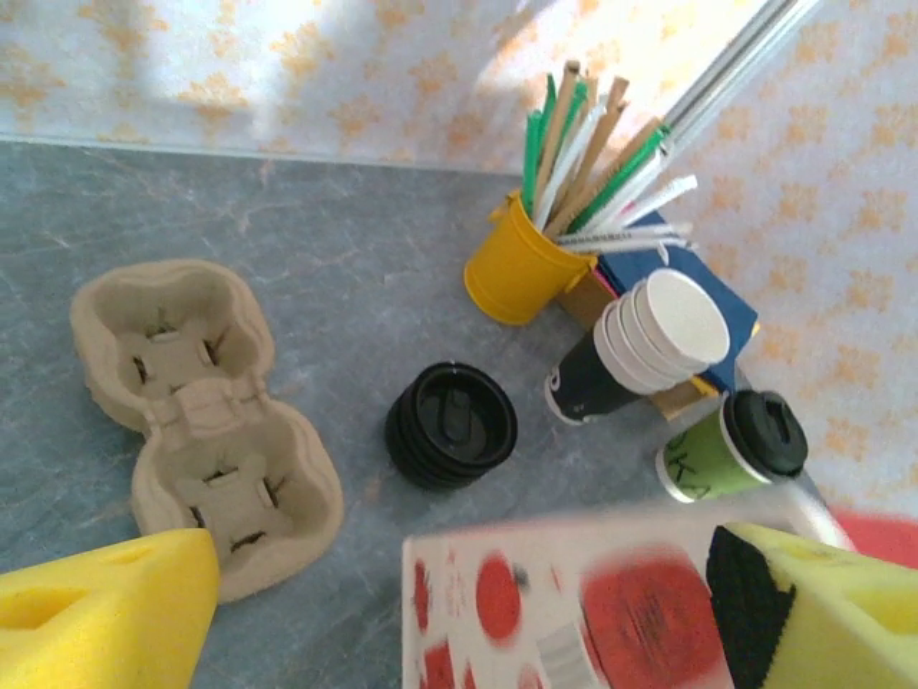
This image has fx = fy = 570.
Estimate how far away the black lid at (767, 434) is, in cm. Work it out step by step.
True size ≈ 8.0 cm
Opposite edges: (745, 390), (787, 475)
Size in pixels = √((787 - 745)² + (475 - 390)²) = 95 px
Depth = focal length · true size / size in pixels = 570 · 8.0 / 95 = 48.0 cm
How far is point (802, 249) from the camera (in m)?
0.726
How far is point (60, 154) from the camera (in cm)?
45.6
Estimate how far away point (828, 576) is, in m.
0.070
